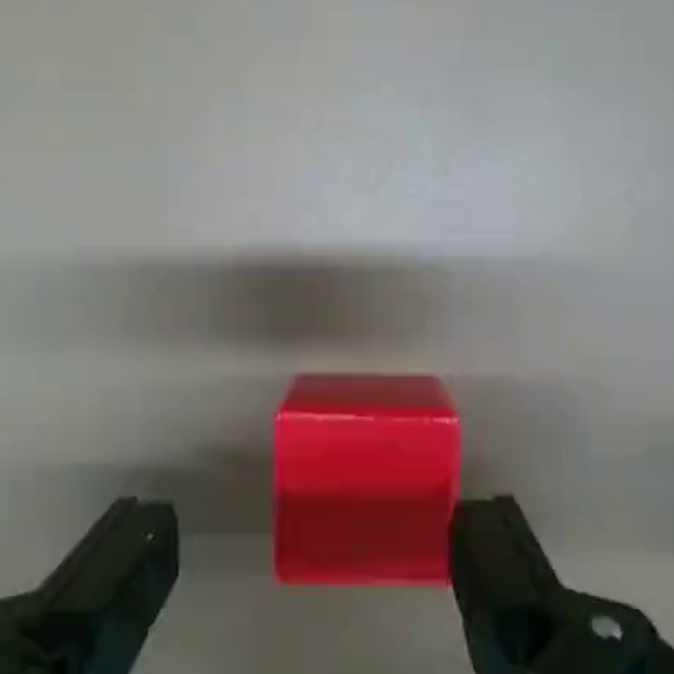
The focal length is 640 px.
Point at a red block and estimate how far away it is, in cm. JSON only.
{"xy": [367, 478], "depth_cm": 16.9}
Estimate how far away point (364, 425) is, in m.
0.168
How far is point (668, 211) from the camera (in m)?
0.211
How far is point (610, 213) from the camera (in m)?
0.211
